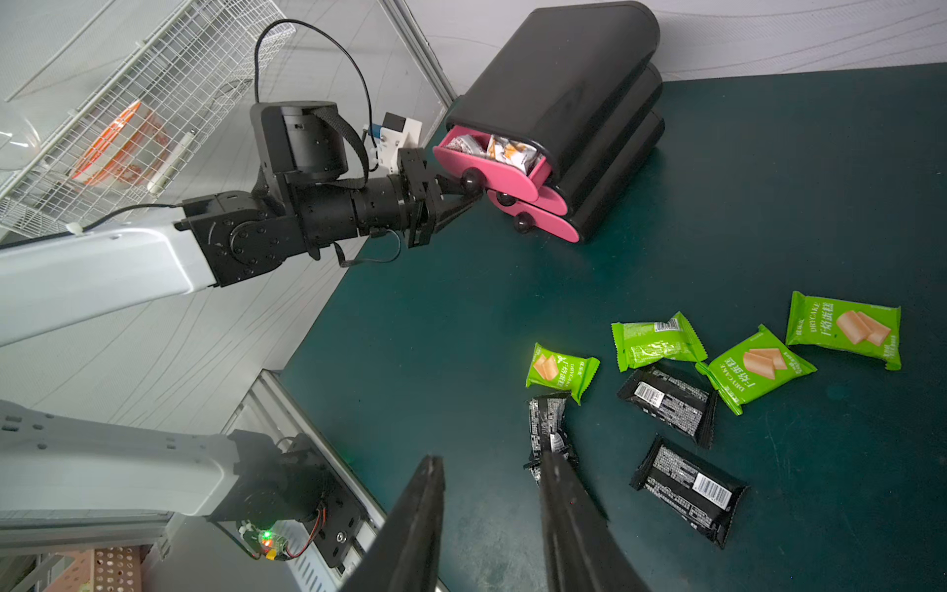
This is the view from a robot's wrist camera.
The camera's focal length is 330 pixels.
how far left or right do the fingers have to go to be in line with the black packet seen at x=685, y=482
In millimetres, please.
185 millimeters to the right
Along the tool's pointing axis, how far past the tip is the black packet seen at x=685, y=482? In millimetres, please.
roughly 139 millimeters
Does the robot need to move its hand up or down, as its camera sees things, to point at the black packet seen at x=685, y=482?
down
